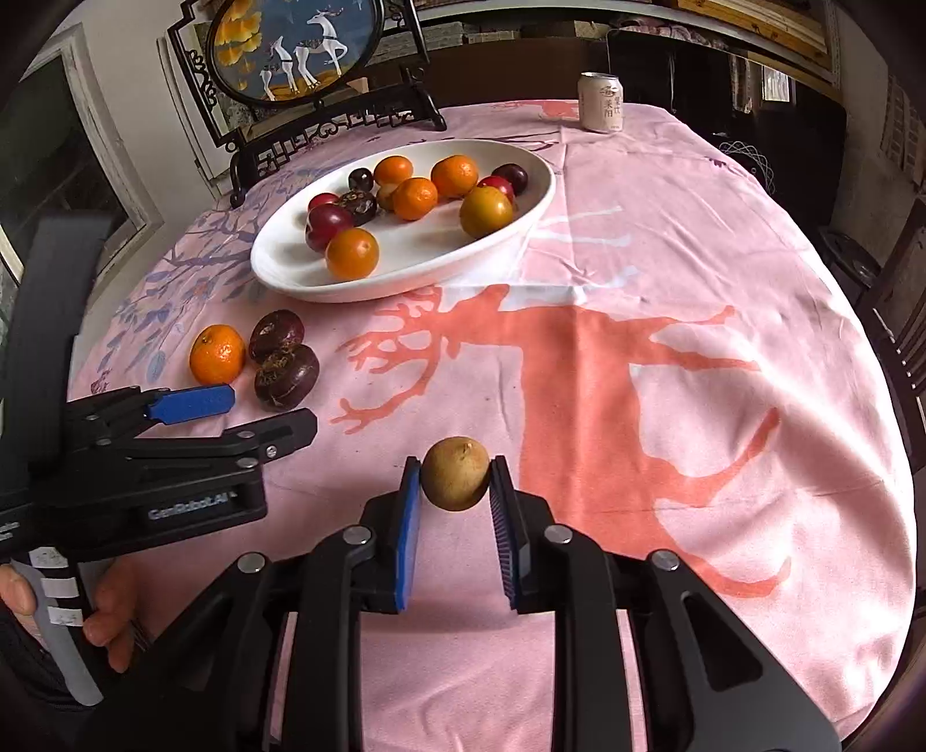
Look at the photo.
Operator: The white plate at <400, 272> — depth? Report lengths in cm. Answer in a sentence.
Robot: The white plate at <400, 272> is at a depth of 18.0 cm.
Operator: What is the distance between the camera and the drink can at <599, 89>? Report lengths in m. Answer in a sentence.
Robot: The camera sees the drink can at <599, 89> at a depth of 0.328 m.
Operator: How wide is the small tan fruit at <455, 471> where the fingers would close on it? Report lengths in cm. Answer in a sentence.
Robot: Measured across, the small tan fruit at <455, 471> comes to 2.1 cm.
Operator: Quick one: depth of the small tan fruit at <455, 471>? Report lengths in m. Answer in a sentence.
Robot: The small tan fruit at <455, 471> has a depth from the camera of 0.106 m.
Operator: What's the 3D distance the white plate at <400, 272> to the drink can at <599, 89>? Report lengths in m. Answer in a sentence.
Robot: Taking depth into account, the white plate at <400, 272> and the drink can at <599, 89> are 0.420 m apart.
